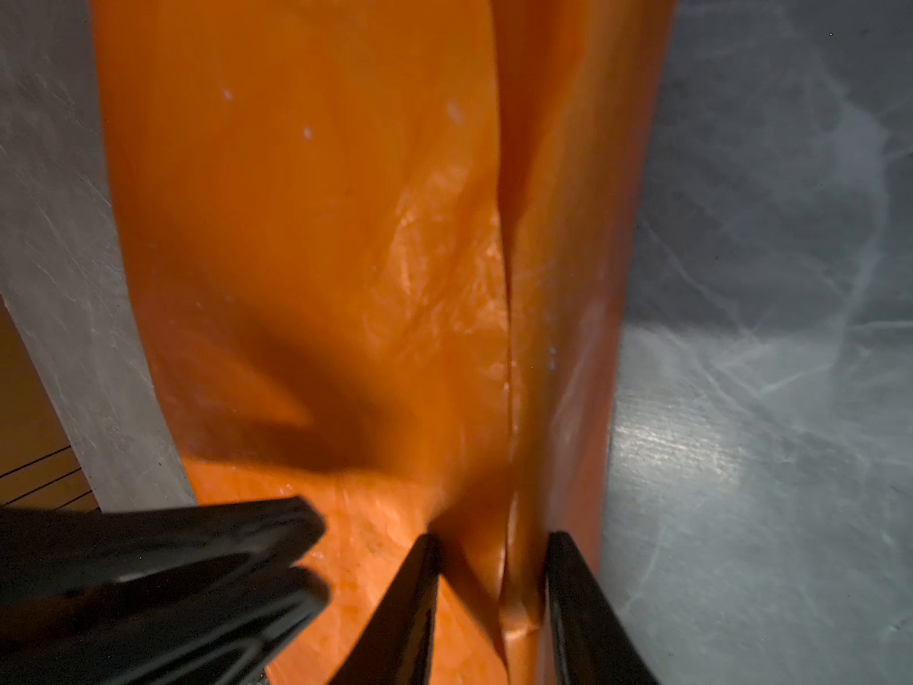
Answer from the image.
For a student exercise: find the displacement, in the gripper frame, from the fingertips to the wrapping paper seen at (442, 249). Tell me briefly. 0.9 cm left, 7.0 cm up and 0.4 cm forward, relative to the hand.
